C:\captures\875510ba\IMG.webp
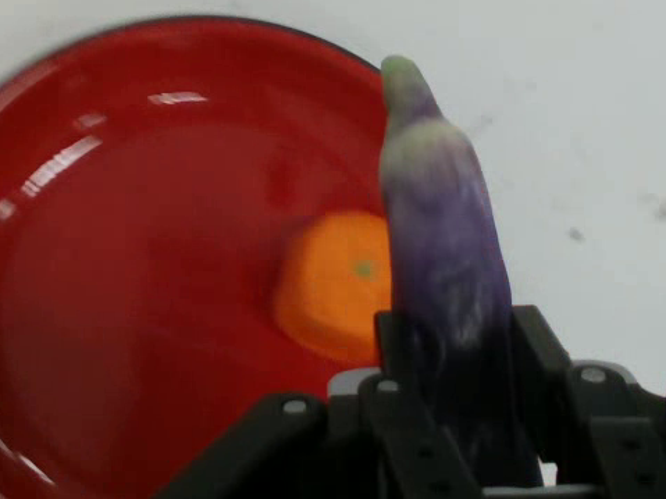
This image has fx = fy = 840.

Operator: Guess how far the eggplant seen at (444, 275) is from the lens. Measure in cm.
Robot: around 19.1cm
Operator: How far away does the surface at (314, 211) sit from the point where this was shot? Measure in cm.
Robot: around 37.6cm
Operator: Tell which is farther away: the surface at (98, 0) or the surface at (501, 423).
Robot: the surface at (98, 0)
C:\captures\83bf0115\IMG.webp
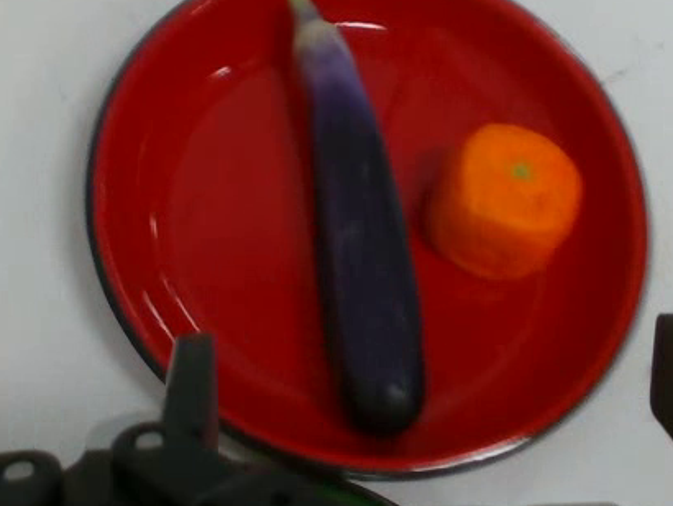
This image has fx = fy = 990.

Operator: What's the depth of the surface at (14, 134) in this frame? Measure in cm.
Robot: around 44.8cm
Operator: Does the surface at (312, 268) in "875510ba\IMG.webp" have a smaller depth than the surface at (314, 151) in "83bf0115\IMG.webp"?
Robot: yes
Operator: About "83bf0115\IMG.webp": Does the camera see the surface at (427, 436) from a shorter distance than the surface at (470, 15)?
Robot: yes
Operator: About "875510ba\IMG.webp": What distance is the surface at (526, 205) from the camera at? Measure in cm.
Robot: around 39.6cm
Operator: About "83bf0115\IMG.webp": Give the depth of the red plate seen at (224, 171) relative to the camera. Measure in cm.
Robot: around 45.2cm
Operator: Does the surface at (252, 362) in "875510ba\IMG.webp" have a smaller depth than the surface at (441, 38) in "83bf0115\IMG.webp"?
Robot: yes
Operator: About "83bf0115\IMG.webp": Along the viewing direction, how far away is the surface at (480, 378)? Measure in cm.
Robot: around 43.2cm
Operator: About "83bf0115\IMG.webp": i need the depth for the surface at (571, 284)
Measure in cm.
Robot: around 44.9cm
